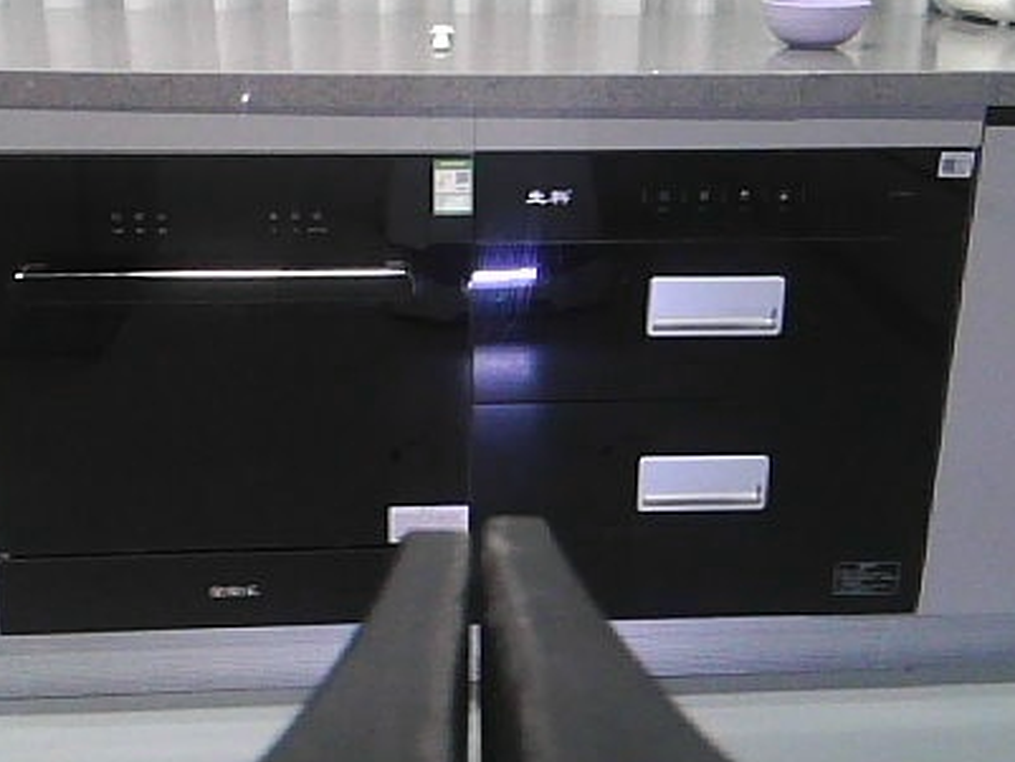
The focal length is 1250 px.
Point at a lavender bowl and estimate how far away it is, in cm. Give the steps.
Pixel: (816, 21)
Edges: (768, 22), (864, 22)
Span in pixels = 864 - 768 = 96 px
Physical span: about 11.4 cm
Distance from the camera = focal length * physical span / span in pixels = 1250 * 11.4 / 96 = 148.4 cm
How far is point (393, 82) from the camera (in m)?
1.376
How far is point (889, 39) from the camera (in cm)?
167.3
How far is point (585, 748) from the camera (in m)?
0.084
